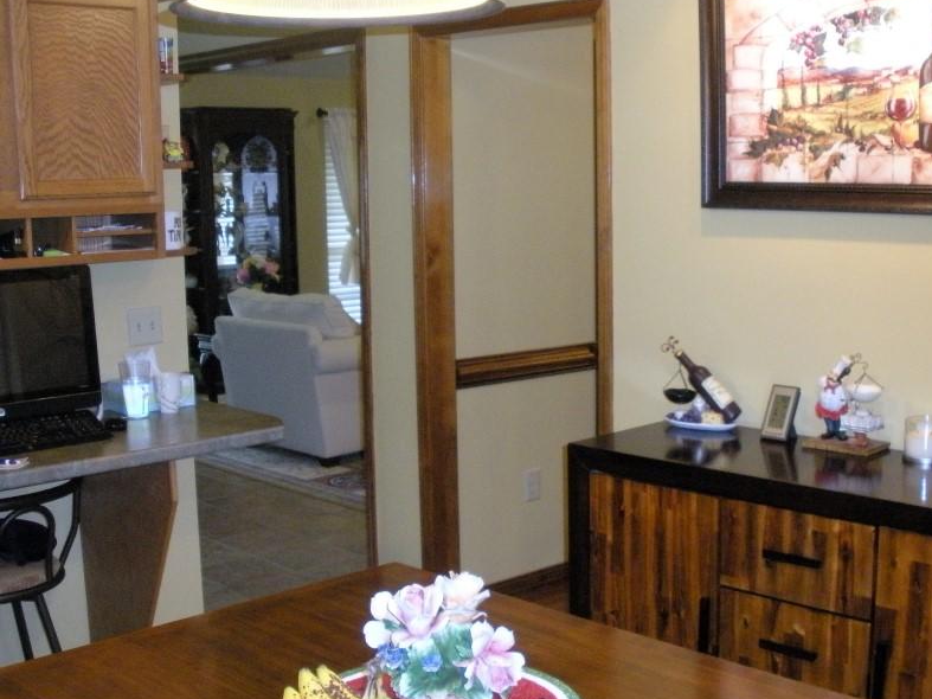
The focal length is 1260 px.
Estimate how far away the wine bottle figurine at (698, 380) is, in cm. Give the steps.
Edges: (664, 345), (739, 417)
Physical size ≈ 28.8 cm
Size in the image = sqrt((739 - 664)^2 + (417 - 345)^2) = 104 px
Distance from the camera = focal length * physical size / size in the image = 1260 * 28.8 / 104 = 348.9 cm
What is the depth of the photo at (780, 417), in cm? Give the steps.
Edges: (784, 384), (775, 442)
Physical size ≈ 15.2 cm
Size in the image = sqrt((784 - 775)^2 + (442 - 384)^2) = 59 px
Distance from the camera = focal length * physical size / size in the image = 1260 * 15.2 / 59 = 324.6 cm
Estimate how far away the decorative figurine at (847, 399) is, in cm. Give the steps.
Edges: (849, 355), (849, 456)
Physical size ≈ 25.2 cm
Size in the image = 456 - 355 = 101 px
Distance from the camera = focal length * physical size / size in the image = 1260 * 25.2 / 101 = 314.4 cm
